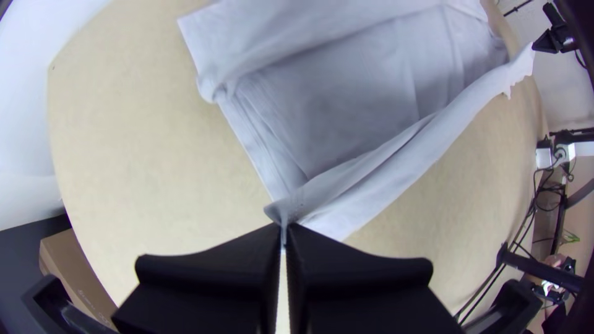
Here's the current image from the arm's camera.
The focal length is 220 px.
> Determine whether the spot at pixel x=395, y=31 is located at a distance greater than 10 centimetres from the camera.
yes
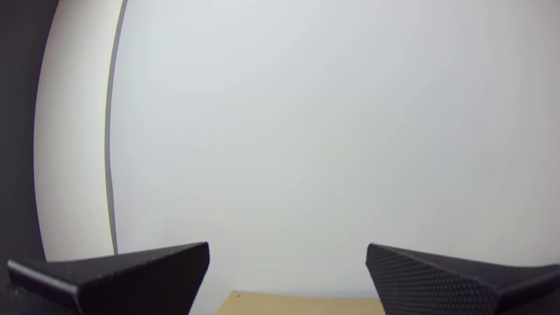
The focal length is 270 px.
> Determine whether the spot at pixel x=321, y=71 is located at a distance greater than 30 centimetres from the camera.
yes
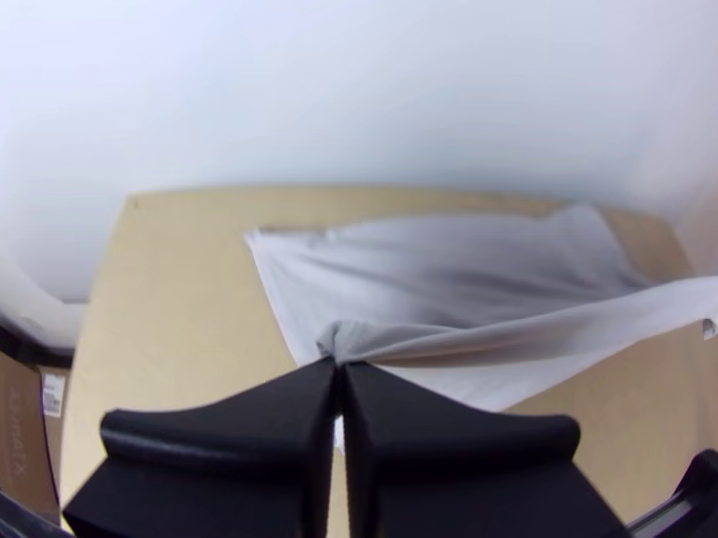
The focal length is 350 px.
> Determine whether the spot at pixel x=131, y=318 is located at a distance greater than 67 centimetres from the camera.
no
